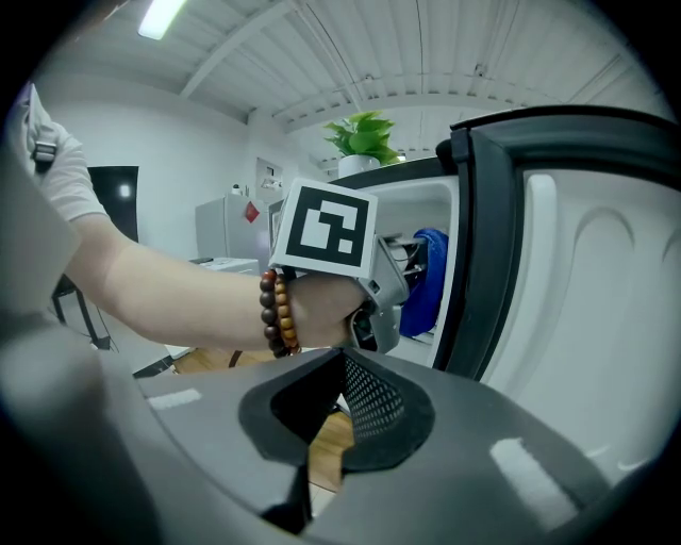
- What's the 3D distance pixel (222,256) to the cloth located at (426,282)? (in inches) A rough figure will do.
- About 60 in.
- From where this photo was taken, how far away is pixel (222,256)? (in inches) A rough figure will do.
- 47 in or so.
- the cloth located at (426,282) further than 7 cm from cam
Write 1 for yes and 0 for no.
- 1
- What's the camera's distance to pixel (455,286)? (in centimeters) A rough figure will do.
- Maybe 10 cm.
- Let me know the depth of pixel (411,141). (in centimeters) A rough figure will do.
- About 237 cm.
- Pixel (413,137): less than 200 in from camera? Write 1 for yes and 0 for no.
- 1
